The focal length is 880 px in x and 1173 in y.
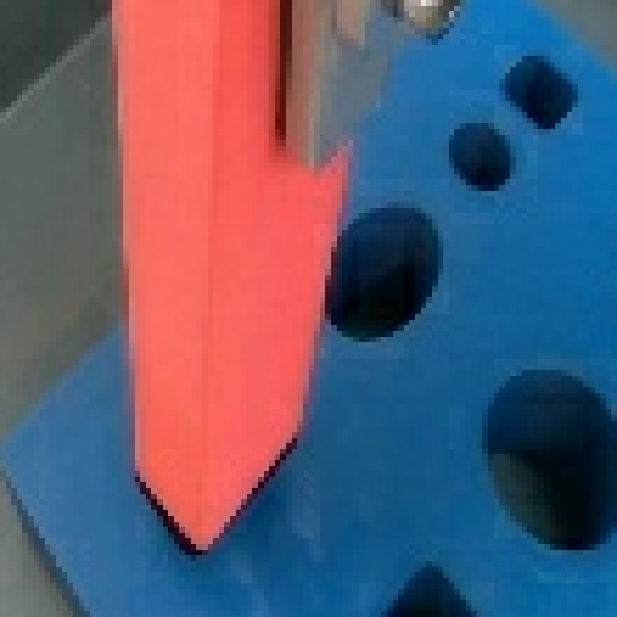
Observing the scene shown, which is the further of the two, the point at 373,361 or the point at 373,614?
the point at 373,361

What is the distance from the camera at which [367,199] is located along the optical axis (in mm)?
292

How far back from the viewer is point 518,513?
303mm

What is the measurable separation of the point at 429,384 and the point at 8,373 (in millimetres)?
150

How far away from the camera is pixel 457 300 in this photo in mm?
280

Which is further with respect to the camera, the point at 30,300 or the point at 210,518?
the point at 30,300

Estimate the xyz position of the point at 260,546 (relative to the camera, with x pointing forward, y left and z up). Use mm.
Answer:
(244, 13, -49)

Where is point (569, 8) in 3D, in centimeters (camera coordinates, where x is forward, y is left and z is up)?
(40.2, -11.7, 10.2)

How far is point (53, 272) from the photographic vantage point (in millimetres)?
327

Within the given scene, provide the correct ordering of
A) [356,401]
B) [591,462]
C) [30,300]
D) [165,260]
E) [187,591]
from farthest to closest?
[30,300] → [591,462] → [356,401] → [187,591] → [165,260]

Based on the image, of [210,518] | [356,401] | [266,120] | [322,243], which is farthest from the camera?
[356,401]

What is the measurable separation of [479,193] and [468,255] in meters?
0.019

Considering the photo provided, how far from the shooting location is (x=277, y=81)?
5.23 inches

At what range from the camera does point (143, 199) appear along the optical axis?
0.151 meters

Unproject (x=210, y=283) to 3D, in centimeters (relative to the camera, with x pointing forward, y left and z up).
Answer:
(15.1, 1.7, 0.3)

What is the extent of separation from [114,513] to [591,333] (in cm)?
14.9

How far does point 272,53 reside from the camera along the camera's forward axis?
12.7 centimetres

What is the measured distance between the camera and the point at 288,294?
0.590 ft

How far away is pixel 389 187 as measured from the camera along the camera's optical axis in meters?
0.294

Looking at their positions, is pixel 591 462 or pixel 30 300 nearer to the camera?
pixel 591 462

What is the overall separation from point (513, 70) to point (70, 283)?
0.174 m

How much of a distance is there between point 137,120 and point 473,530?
150mm
